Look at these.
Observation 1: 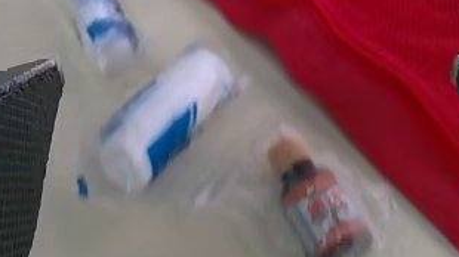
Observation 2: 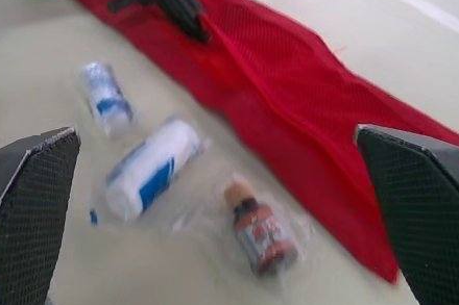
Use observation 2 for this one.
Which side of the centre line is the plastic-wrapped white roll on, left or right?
left
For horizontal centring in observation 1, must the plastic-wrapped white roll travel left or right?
right
